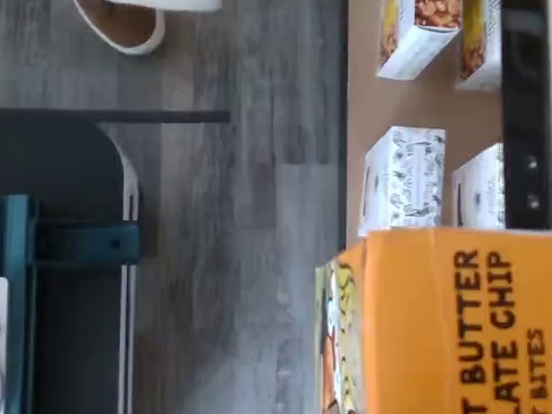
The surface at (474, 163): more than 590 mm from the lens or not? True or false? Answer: True.
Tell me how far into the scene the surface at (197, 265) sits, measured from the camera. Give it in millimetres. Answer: ~1026 mm.
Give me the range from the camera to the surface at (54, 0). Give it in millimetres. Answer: ~1070 mm.
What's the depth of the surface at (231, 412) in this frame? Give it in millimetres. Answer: ~1001 mm.
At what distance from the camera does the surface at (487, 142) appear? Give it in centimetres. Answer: ~100.1 cm.
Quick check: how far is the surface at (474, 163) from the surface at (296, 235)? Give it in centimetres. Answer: ~29.3 cm.
